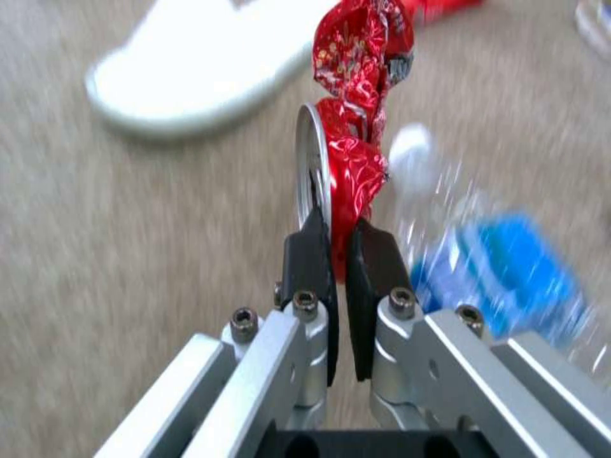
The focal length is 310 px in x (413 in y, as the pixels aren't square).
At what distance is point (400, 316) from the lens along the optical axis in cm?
8.5

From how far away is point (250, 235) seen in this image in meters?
0.197

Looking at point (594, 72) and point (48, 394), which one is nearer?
point (48, 394)

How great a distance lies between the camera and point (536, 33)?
1.490ft

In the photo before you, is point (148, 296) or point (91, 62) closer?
point (148, 296)

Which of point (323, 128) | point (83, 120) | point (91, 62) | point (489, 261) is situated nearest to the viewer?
point (323, 128)

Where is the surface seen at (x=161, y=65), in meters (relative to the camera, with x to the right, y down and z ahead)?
(-0.109, -0.094, 0.231)

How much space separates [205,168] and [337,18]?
0.125m

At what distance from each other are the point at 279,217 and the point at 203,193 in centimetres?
5.4

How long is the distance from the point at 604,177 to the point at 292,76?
0.300 metres

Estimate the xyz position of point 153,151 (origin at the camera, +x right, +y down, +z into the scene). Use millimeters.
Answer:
(-112, -44, 225)

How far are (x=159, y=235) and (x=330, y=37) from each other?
0.132 metres

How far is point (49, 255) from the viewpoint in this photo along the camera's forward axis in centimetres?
17.3

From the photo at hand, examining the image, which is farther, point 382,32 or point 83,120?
point 83,120

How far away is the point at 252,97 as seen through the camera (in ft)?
0.837

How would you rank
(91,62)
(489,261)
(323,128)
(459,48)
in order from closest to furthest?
(323,128) → (489,261) → (91,62) → (459,48)

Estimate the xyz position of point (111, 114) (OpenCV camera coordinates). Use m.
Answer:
(-0.137, -0.061, 0.213)

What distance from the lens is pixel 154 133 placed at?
21.4 cm

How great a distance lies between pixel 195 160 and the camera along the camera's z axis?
0.226 meters

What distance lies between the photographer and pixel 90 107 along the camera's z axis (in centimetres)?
24.2

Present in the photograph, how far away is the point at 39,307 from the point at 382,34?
0.199 m

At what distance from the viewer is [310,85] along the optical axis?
0.298m

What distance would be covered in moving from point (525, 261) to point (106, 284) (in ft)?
0.714
